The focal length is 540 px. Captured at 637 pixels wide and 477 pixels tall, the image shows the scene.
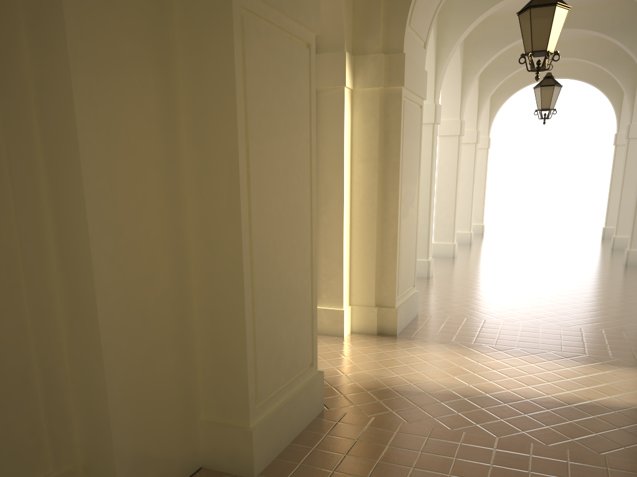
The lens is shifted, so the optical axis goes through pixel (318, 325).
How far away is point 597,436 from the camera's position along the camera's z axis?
5.09 meters

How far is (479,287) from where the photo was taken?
1205cm

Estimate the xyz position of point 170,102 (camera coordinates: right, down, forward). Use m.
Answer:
(-1.03, -1.54, 3.77)

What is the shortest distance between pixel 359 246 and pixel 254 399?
4.41m

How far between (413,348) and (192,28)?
5.17 m

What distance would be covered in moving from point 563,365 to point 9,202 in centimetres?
640

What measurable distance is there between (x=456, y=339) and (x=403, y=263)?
1.45 metres

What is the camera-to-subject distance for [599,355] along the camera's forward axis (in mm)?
7400

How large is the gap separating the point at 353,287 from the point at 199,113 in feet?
16.0

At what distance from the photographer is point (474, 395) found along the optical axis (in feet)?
19.9

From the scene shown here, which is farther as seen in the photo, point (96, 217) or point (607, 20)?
point (607, 20)

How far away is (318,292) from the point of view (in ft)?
27.4

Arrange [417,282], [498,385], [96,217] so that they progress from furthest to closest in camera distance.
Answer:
[417,282] → [498,385] → [96,217]

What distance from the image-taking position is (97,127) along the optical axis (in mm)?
3194

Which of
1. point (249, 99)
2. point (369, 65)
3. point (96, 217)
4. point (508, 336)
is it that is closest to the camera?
point (96, 217)

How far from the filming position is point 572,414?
5557mm

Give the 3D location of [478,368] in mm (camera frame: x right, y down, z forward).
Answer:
(2027, 552, 6922)

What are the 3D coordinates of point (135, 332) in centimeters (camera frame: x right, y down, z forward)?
(-123, 5, 367)

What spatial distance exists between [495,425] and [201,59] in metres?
4.10

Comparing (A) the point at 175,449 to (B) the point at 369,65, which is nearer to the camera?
(A) the point at 175,449

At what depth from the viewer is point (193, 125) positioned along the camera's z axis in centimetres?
389

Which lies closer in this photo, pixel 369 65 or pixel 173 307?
pixel 173 307

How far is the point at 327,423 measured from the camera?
538 centimetres
